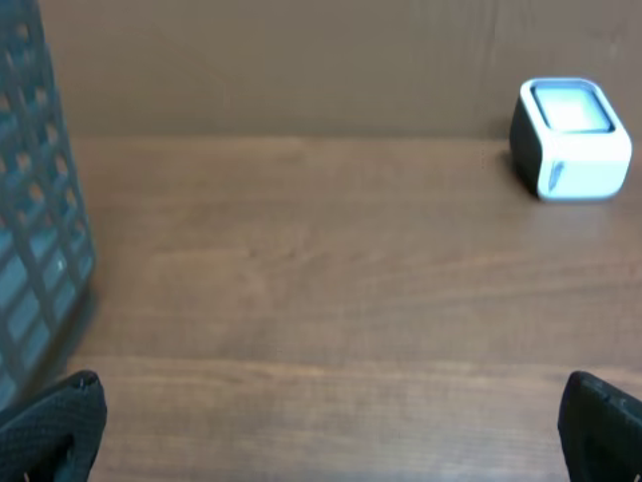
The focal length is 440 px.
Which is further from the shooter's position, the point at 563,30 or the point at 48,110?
the point at 563,30

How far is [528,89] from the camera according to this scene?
1.532ft

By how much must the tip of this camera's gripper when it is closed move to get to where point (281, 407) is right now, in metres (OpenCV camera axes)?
(-0.023, 0.065, 0.163)

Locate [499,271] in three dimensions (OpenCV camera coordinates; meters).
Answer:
(0.146, 0.025, 0.354)

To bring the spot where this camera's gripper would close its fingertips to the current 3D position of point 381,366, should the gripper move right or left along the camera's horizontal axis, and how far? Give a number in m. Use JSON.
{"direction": "right", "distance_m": 0.040}

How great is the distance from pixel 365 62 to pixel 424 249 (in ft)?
0.950

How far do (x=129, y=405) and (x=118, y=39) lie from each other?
1.582 feet

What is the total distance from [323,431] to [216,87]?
480mm

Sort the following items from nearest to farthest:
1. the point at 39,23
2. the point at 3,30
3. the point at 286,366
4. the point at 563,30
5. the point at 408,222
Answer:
the point at 3,30, the point at 39,23, the point at 286,366, the point at 408,222, the point at 563,30

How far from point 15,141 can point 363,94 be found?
17.28 inches

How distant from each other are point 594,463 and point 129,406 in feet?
0.835

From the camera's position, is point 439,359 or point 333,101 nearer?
point 439,359

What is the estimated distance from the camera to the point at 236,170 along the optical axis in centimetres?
51.2

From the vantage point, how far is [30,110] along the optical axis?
0.223 metres

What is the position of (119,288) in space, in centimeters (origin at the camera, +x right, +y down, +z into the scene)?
(-16.1, 3.8, 34.8)

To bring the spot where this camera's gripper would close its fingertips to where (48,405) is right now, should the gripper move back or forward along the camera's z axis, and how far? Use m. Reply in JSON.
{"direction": "back", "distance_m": 0.017}

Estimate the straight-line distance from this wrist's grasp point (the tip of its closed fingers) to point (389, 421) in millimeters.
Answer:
174

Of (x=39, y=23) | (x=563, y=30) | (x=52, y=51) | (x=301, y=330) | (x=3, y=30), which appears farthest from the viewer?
(x=52, y=51)

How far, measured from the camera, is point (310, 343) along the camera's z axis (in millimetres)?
298

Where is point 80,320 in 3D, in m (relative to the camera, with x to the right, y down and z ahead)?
(-0.177, 0.059, 0.320)

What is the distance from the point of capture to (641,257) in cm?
36.3

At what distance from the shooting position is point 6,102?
20.3 cm

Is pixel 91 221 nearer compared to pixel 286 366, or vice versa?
pixel 286 366

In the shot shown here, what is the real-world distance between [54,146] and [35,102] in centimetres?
2.8

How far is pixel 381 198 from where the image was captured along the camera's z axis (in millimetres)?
452

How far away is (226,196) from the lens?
1.517 ft

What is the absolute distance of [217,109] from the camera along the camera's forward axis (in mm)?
597
